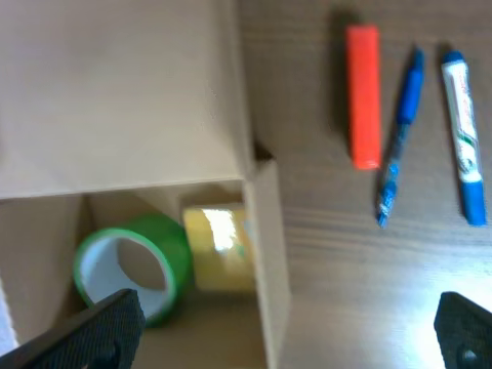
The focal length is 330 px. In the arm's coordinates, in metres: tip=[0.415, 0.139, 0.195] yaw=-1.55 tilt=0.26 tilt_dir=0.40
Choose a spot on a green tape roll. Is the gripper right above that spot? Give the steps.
Green tape roll: at (153, 230)
Where the gripper would land: (313, 179)
Gap right in the image ≈ -0.135 m
Gap up in the image ≈ -0.042 m
Image right, in the arm's axes = (cos(yaw), sin(yaw)) = (cos(-1.55), sin(-1.55)) = (0.021, -1.000)
Image up, in the arm's axes = (-sin(yaw), cos(yaw)) = (1.000, 0.021)
Move = gap right × image right + gap up × image up = -0.135 × (0.021, -1.000) + (-0.042) × (1.000, 0.021) = (-0.045, 0.134) m
Goal = tip + move = (0.415, 0.139) + (-0.045, 0.134) = (0.370, 0.273) m
Length of the move = √((-0.045)² + 0.134²) = 0.141 m
Lined up (within 0.02 m)? 0.141 ≥ 0.02, so no
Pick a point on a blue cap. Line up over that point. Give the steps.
Blue cap: at (472, 188)
Where the gripper would land: (313, 179)
Gap right in the image ≈ 0.129 m
Gap up in the image ≈ -0.001 m
Image right, in the arm's axes = (cos(yaw), sin(yaw)) = (cos(-1.55), sin(-1.55)) = (0.021, -1.000)
Image up, in the arm's axes = (-sin(yaw), cos(yaw)) = (1.000, 0.021)
Move = gap right × image right + gap up × image up = 0.129 × (0.021, -1.000) + (-0.001) × (1.000, 0.021) = (0.002, -0.129) m
Goal = tip + move = (0.415, 0.139) + (0.002, -0.129) = (0.417, 0.010) m
Length of the move = √(0.002² + (-0.129)²) = 0.129 m
Lined up before the move (within 0.02 m)? 0.129 ≥ 0.02, so no
